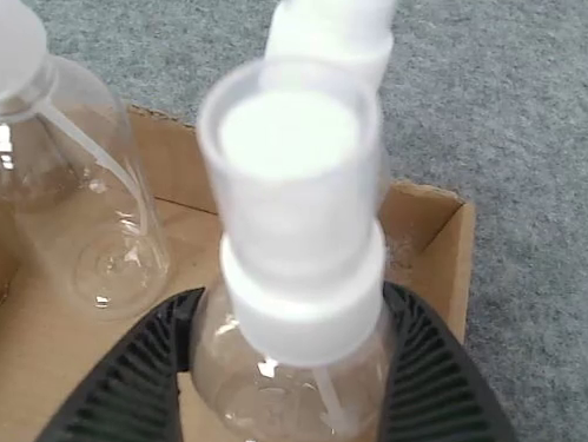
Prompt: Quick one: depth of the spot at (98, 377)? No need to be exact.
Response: 10 cm

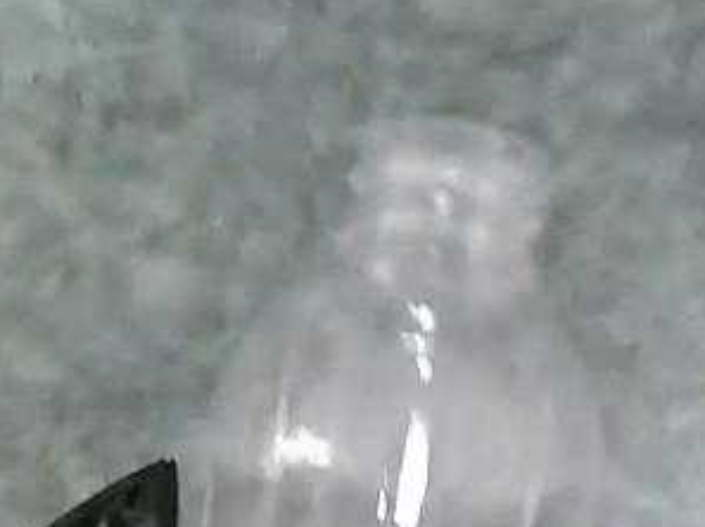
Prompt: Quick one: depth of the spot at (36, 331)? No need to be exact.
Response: 14 cm

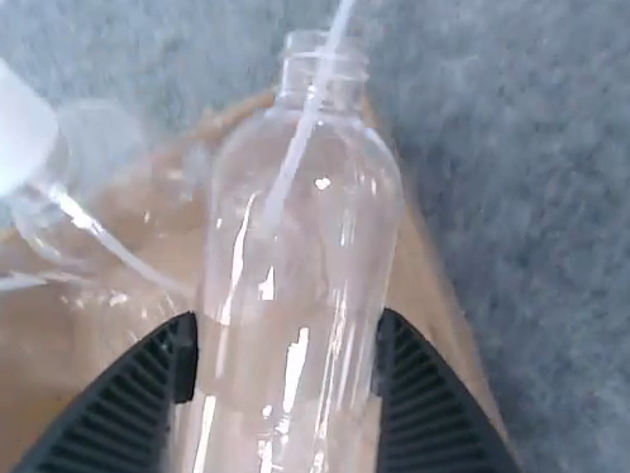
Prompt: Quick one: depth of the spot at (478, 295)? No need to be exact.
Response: 18 cm

